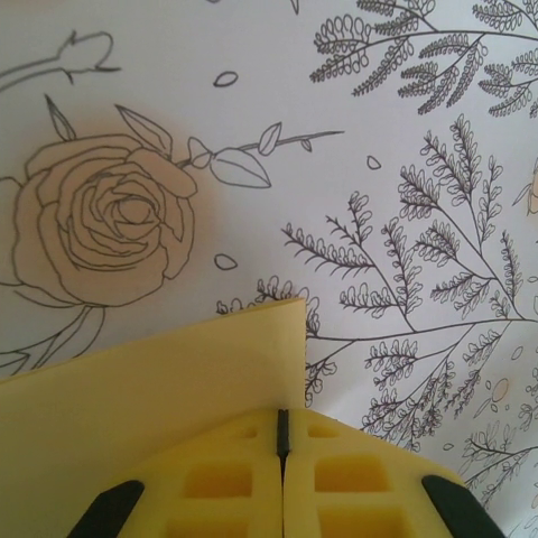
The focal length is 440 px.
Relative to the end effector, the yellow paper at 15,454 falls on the left.
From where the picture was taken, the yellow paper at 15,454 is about 3 in away.
